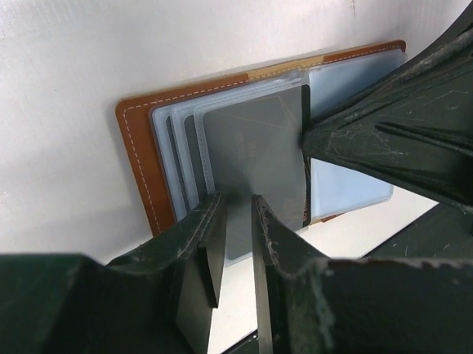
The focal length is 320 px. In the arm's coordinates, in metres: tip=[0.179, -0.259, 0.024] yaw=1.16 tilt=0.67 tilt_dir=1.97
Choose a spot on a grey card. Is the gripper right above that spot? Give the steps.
Grey card: pixel (256, 151)
Going straight down, the gripper lands at: (232, 193)
Offset right in the image ≈ 0.012 m
Offset up in the image ≈ 0.020 m
Image right, in the arm's axes = (cos(yaw), sin(yaw)) = (cos(1.16), sin(1.16)) = (0.399, 0.917)
Image up, in the arm's axes = (-sin(yaw), cos(yaw)) = (-0.917, 0.399)
Move = offset right × image right + offset up × image up = 0.012 × (0.399, 0.917) + 0.020 × (-0.917, 0.399) = (-0.014, 0.019) m
New position = tip + move = (0.179, -0.259) + (-0.014, 0.019) = (0.165, -0.240) m
Length of the move = √((-0.014)² + 0.019²) = 0.024 m
Lined up (within 0.02 m)? 0.024 ≥ 0.02, so no
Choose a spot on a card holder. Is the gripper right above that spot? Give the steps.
Card holder: pixel (136, 160)
Going straight down, the gripper lands at: (232, 193)
Offset right in the image ≈ -0.040 m
Offset up in the image ≈ 0.023 m
Image right, in the arm's axes = (cos(yaw), sin(yaw)) = (cos(1.16), sin(1.16)) = (0.399, 0.917)
Image up, in the arm's axes = (-sin(yaw), cos(yaw)) = (-0.917, 0.399)
Move = offset right × image right + offset up × image up = -0.040 × (0.399, 0.917) + 0.023 × (-0.917, 0.399) = (-0.037, -0.028) m
New position = tip + move = (0.179, -0.259) + (-0.037, -0.028) = (0.142, -0.287) m
Length of the move = √((-0.037)² + (-0.028)²) = 0.046 m
Lined up (within 0.02 m)? 0.046 ≥ 0.02, so no
